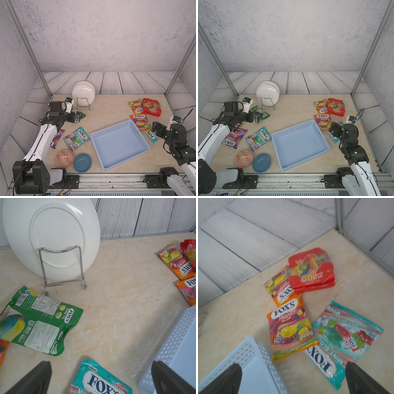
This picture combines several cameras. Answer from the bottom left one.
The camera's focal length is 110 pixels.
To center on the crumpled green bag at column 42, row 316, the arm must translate left.
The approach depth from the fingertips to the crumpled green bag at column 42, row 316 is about 164 mm.
